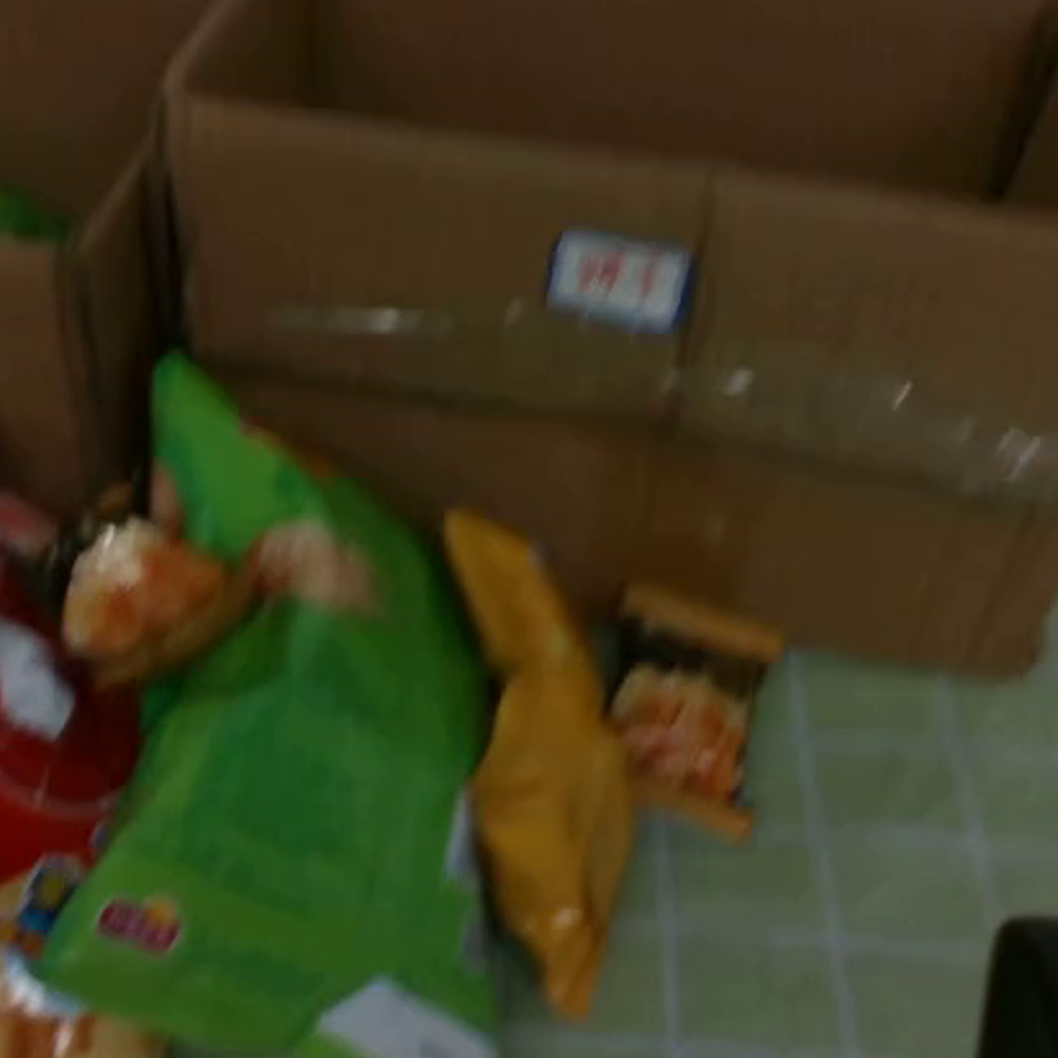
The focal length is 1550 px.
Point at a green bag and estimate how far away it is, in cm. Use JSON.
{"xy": [276, 900], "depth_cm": 35.8}
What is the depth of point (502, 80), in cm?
58.9
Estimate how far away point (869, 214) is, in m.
0.414
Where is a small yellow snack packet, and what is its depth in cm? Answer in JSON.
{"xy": [550, 799], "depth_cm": 41.3}
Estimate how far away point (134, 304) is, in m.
0.464
